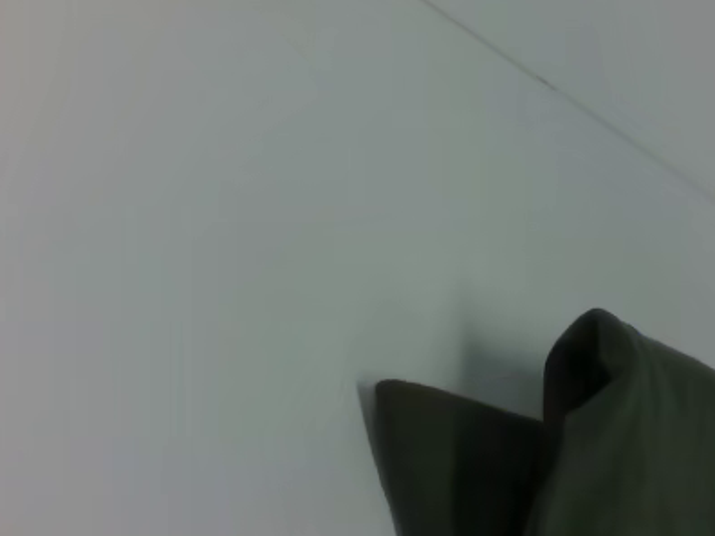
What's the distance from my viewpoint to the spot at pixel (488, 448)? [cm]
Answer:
About 25.7cm
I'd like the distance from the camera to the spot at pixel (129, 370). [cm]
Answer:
About 20.3cm
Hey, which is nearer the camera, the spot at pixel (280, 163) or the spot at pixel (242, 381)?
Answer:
The spot at pixel (242, 381)
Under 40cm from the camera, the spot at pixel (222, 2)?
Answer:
Yes
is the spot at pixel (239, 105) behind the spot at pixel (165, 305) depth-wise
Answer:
Yes
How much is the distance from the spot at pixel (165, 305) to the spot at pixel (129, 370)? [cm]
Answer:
About 1.9cm
